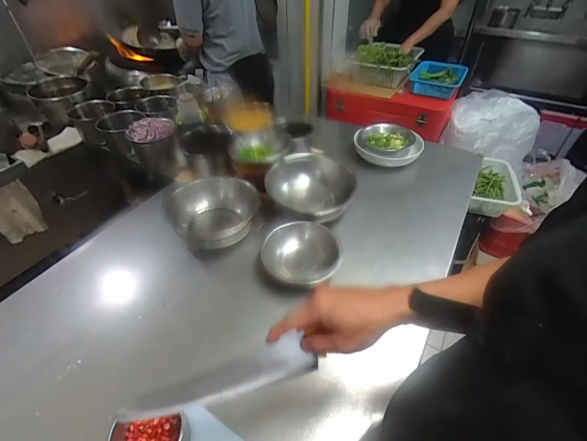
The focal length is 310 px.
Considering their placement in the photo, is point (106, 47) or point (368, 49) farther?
point (106, 47)

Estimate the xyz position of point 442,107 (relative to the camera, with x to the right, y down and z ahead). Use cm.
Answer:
(71.4, -54.2, 150.0)

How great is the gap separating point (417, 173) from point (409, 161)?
44 millimetres

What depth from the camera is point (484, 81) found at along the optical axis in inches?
85.88

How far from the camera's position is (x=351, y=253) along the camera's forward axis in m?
0.722

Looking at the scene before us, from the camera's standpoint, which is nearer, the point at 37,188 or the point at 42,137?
the point at 37,188

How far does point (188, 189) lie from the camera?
80.3cm

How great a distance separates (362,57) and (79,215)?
155.8cm

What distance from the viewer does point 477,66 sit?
2.017 metres

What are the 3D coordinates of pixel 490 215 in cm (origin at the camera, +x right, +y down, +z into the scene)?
(85.8, -2.0, 136.5)

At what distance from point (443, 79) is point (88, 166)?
1.699m

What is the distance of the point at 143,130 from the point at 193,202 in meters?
0.453

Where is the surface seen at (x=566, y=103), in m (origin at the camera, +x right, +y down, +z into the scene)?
(1.635, -0.698, 1.875)

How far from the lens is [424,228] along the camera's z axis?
0.814 m

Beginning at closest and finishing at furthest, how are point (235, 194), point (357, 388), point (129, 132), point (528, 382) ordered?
point (528, 382) < point (357, 388) < point (235, 194) < point (129, 132)

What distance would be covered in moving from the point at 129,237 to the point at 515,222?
169.4 cm

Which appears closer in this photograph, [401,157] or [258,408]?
[258,408]

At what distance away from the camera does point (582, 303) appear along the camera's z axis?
18.4 centimetres

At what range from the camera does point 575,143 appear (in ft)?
6.321

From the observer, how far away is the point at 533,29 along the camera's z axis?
6.275ft

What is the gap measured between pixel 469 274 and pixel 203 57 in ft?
5.445

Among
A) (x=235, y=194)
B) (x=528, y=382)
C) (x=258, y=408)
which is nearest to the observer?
(x=528, y=382)

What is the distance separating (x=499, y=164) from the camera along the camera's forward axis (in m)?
1.417
